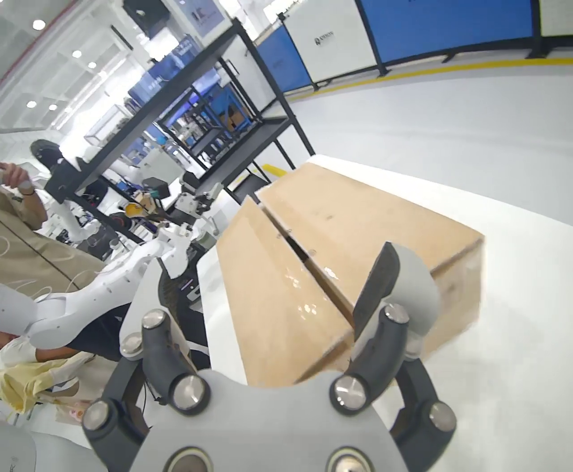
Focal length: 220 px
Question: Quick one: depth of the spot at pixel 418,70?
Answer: approx. 2.031 meters

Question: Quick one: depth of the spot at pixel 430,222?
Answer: approx. 0.186 meters

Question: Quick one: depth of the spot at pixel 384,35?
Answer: approx. 2.069 meters

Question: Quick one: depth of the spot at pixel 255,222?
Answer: approx. 0.356 meters

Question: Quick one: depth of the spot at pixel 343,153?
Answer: approx. 1.913 meters

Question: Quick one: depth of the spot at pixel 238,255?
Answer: approx. 0.333 meters

